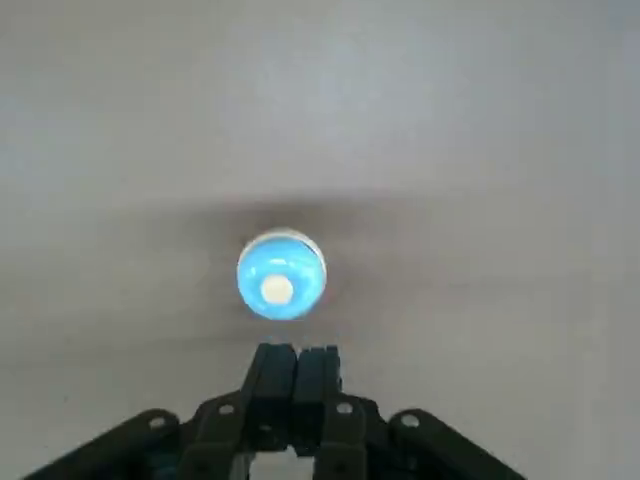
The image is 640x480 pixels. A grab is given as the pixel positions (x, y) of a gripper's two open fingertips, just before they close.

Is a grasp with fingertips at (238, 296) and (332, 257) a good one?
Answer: Yes

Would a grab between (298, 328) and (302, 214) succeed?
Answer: Yes

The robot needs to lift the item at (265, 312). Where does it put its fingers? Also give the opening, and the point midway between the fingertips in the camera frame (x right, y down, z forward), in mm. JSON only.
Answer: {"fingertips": [[225, 256], [338, 287]], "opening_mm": 83, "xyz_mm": [-29, 20, 276]}

